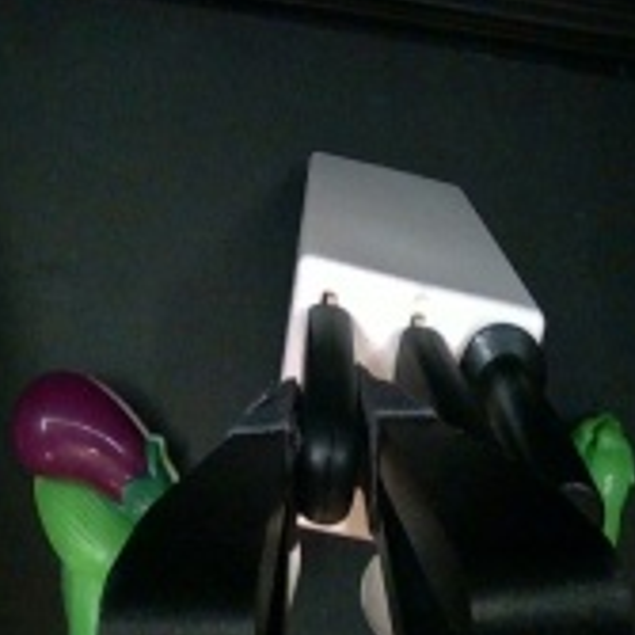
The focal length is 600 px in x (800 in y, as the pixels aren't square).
Q: Do you think the purple toy eggplant @ (x=77, y=431) or point (x=446, y=469) is closer to the camera? Answer in a sentence.
A: Pretty sure it's point (x=446, y=469).
Q: From where this photo was taken, how far away is point (x=382, y=112) in millimetres? Roughly is fine. Tell me briefly.
A: Roughly 331 mm from the viewpoint.
Q: If I'm looking through this camera, how far away is point (x=602, y=58) in millimetres? Roughly is fine. Tell me briefly.
A: Roughly 345 mm.
Q: How much larger is the depth of point (x=306, y=47) than that of point (x=519, y=522) in millimetres? Roughly is fine. Tell me briefly.
A: Close to 252 mm.
Q: Report the depth value at point (x=287, y=142). (in millimetres) Roughly is fine. Answer in a sentence.
A: It's roughly 323 mm from the lens.
Q: What's the z-distance of point (x=184, y=325) from the camera in millimetres? Roughly is fine. Answer in a sentence.
A: It's about 303 mm away.
